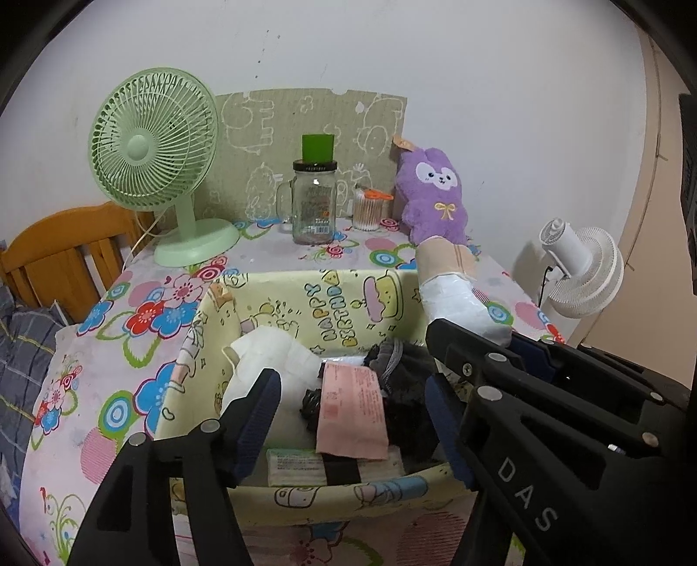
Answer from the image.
Query: quick q: the spot at pixel (427, 488) farther from cam than the spot at pixel (365, 272)? Return a boolean.
Result: false
Query: farther from camera: the spot at pixel (259, 371) than the spot at pixel (378, 505)? Return a boolean.
Result: true
Query: I'm trying to tell which is farther from the camera, the spot at pixel (478, 354) or the spot at pixel (325, 110).
Result: the spot at pixel (325, 110)
Query: how far is the spot at pixel (478, 354) from the spot at pixel (259, 371) in real life
(in mm)
Result: 132 mm
Query: The spot at pixel (362, 478) — depth? (in mm)
Result: 114 mm
Query: distance the spot at pixel (362, 478) and the spot at pixel (427, 488)
(in mm)
Result: 43 mm
Query: Now find how far the spot at pixel (365, 272) is from the spot at pixel (325, 110). (in mm)
Result: 425 mm
